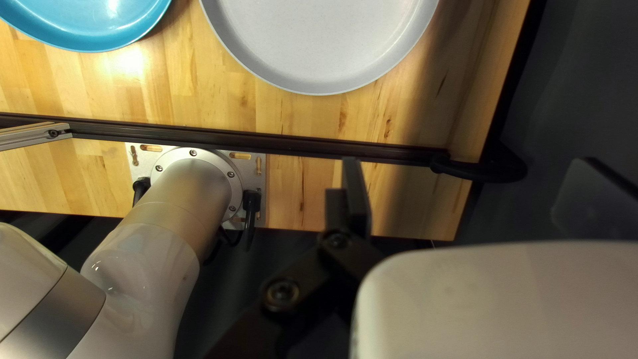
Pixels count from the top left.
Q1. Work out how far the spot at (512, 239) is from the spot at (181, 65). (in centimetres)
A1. Approx. 48.5 centimetres

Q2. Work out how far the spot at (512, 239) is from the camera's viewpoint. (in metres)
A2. Approx. 0.481 metres

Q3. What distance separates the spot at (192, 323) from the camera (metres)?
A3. Approx. 0.550 metres

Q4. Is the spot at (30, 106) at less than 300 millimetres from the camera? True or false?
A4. False

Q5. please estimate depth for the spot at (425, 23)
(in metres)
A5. Approx. 0.371 metres

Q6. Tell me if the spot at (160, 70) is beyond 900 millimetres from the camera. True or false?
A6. False

